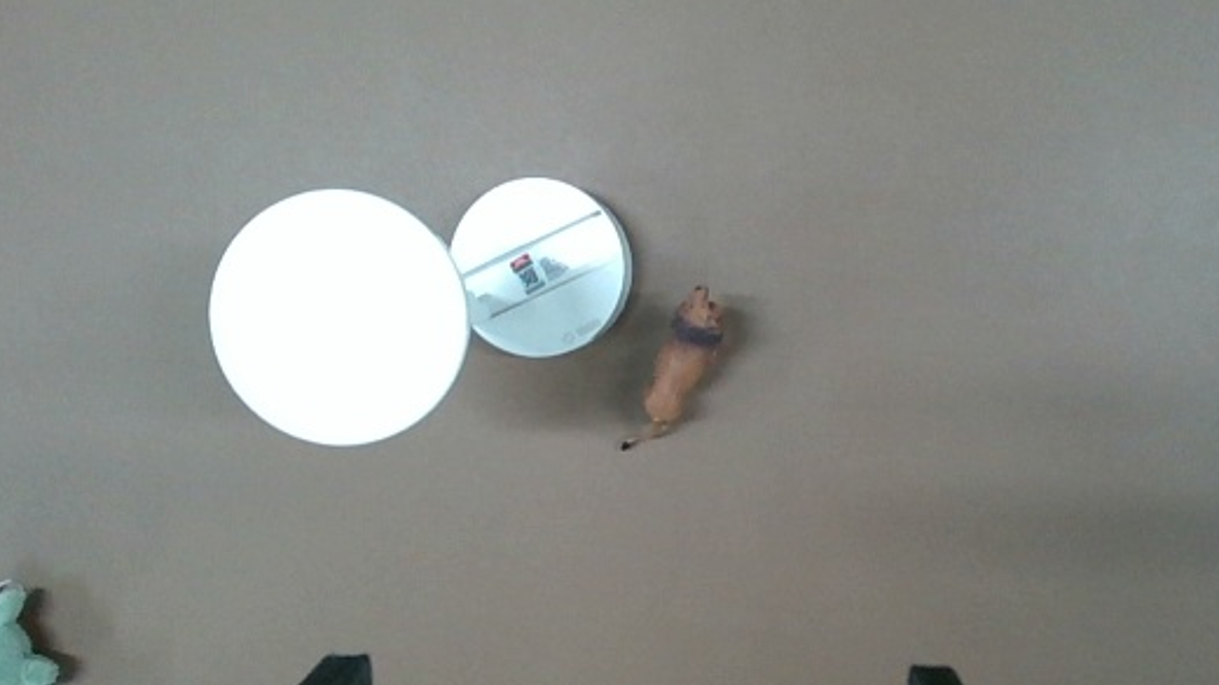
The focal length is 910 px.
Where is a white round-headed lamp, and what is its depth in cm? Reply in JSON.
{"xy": [340, 300], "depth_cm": 41.3}
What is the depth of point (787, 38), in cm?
60.0
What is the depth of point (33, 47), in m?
0.64
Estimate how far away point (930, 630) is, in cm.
63.7
